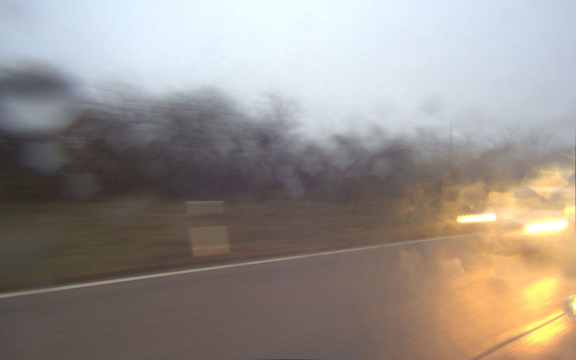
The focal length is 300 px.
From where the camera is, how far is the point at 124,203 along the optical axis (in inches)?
316

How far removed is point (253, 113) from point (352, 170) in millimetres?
5027

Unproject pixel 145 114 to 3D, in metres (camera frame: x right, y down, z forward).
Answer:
(-4.60, -2.08, 9.41)

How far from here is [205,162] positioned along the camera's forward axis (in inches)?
388

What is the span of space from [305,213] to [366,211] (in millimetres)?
2807

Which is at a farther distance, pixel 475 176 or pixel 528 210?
pixel 475 176

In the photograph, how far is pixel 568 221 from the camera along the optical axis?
22.4ft

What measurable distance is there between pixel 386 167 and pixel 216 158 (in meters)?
8.72

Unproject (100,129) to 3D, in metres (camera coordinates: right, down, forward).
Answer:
(-5.73, -1.53, 8.93)

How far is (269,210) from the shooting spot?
969 centimetres

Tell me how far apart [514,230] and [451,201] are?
311 inches

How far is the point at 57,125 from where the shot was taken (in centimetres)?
829

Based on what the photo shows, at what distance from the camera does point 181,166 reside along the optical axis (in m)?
9.36

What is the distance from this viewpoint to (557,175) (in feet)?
77.4

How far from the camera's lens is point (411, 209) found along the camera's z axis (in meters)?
13.1

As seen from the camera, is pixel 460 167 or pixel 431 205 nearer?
pixel 431 205

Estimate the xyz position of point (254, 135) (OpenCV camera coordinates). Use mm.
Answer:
(-1350, -1690, 11197)

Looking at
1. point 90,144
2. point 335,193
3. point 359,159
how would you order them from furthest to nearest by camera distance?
1. point 359,159
2. point 335,193
3. point 90,144

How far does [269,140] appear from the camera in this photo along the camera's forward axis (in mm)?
12561

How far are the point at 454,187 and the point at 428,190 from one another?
8.03 ft

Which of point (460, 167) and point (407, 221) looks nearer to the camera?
point (407, 221)

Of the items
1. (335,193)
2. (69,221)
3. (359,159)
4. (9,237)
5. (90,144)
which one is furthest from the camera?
(359,159)

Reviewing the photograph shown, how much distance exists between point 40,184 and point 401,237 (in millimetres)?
9473
